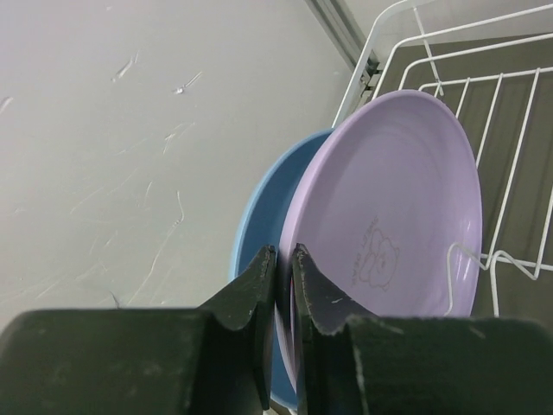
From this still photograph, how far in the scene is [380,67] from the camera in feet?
1.659

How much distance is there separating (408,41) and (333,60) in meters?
0.109

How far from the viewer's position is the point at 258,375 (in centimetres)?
6.7

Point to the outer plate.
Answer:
(268, 217)

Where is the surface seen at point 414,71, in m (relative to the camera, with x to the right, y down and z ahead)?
(0.171, -0.175, 0.430)

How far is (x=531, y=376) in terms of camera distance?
0.098 feet

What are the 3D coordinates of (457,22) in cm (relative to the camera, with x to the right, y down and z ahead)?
(20.3, -21.3, 38.4)

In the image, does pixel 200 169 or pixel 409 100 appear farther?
pixel 200 169

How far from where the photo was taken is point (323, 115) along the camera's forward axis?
0.507 m

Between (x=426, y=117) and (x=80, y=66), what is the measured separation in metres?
0.301

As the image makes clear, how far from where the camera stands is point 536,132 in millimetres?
304

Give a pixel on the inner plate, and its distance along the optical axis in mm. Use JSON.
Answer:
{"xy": [398, 199], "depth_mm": 192}

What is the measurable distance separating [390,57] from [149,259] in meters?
0.402

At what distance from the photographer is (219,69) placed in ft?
1.274

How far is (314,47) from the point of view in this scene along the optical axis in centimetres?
46.2

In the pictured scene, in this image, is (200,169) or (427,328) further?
(200,169)

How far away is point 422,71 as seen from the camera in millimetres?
421

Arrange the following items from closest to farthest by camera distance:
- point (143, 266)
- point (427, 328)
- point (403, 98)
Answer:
point (427, 328) < point (403, 98) < point (143, 266)

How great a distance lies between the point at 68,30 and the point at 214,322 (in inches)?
13.96
